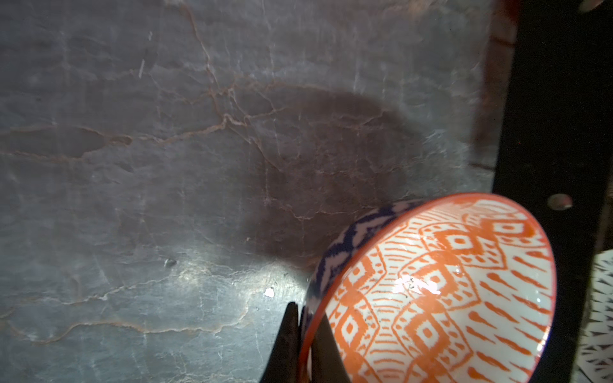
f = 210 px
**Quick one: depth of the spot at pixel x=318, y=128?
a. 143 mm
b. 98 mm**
a. 143 mm

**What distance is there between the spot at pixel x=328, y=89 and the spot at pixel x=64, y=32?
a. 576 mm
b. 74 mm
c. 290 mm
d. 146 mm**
d. 146 mm

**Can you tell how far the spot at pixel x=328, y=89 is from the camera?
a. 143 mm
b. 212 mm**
a. 143 mm

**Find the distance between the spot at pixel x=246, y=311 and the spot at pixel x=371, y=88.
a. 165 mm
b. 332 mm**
a. 165 mm

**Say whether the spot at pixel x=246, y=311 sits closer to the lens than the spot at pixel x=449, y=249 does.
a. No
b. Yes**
a. No

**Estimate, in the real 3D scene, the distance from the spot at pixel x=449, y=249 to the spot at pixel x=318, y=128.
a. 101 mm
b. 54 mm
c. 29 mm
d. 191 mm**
a. 101 mm

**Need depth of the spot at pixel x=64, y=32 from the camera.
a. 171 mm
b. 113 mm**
b. 113 mm

